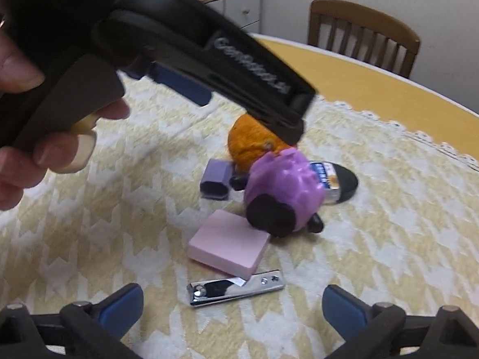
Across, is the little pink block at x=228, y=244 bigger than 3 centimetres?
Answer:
Yes.
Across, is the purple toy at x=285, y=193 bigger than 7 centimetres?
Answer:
No.
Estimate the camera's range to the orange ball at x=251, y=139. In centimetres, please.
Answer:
Maybe 21.1 centimetres.
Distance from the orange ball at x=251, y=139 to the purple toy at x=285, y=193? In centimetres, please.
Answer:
That's roughly 5.3 centimetres.
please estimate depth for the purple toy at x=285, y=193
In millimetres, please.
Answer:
The camera is 181 millimetres from the purple toy at x=285, y=193.
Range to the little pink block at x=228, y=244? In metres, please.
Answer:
Around 0.185 metres.
